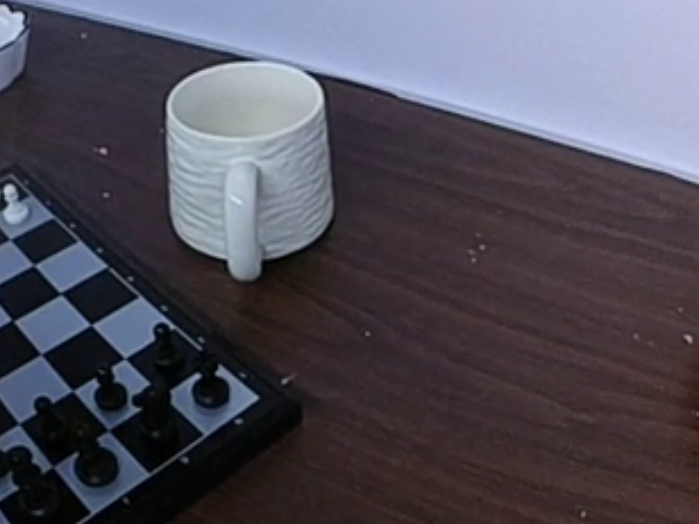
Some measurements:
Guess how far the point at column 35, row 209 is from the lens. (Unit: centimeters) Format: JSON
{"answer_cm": 45.6}
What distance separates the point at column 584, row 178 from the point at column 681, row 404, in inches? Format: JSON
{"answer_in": 8.0}
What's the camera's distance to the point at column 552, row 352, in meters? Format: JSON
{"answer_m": 0.403}
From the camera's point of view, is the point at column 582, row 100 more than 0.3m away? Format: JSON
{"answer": true}
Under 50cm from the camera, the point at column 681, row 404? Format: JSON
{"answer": true}
